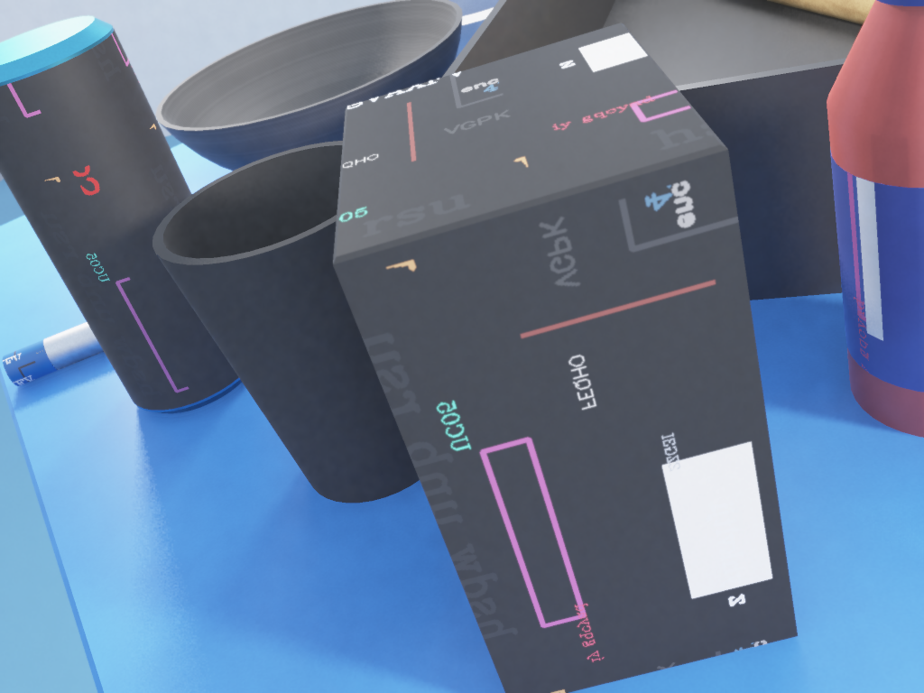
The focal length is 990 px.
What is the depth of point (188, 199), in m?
0.282
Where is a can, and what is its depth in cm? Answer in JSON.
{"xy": [105, 206], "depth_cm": 31.7}
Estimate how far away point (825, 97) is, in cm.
27.8
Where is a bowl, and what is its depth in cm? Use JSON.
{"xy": [309, 78], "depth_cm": 59.7}
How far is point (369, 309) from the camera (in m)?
0.163
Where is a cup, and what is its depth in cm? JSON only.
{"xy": [289, 317], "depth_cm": 24.9}
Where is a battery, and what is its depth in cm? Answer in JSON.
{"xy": [50, 355], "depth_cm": 41.4}
